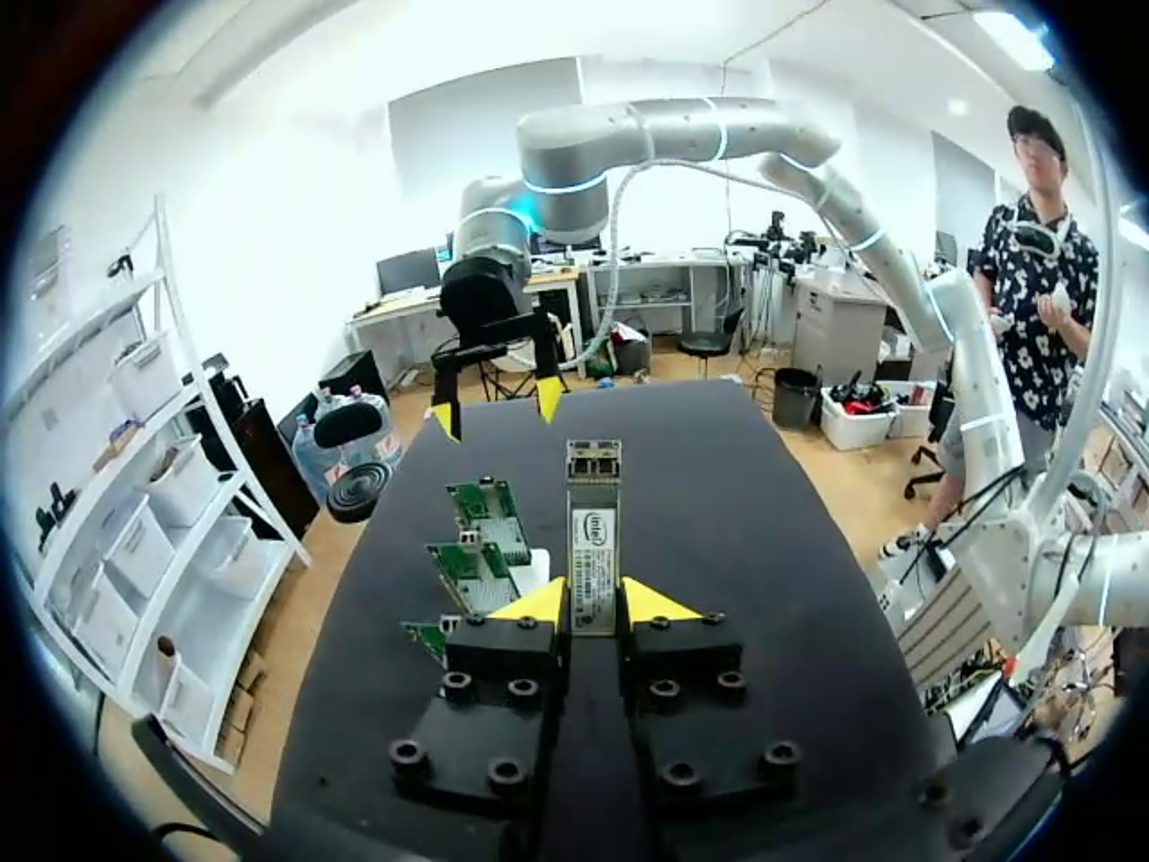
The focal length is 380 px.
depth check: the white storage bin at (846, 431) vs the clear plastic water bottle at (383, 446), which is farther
clear plastic water bottle
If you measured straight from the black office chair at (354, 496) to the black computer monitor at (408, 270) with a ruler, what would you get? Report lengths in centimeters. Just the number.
241.9
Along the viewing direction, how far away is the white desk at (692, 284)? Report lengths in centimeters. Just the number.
253.8
